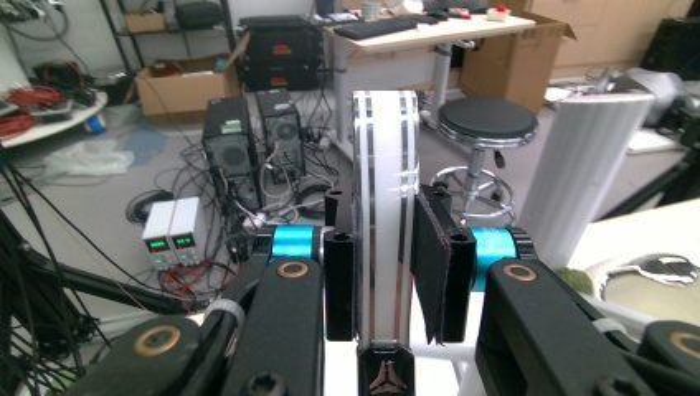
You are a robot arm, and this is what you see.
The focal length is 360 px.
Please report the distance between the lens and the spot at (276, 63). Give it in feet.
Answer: ~8.4 ft
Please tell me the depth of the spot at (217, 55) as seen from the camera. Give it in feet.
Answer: ~7.7 ft
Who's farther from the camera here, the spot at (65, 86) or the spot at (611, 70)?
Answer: the spot at (611, 70)
